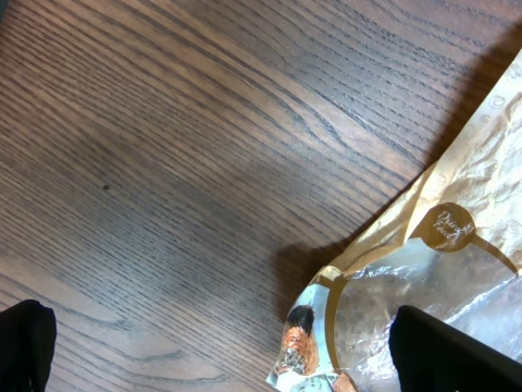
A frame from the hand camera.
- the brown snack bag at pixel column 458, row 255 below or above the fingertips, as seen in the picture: above
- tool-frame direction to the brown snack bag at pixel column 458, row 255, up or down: down
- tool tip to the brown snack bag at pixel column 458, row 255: 5.0 inches
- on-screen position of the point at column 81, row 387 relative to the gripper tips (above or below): below
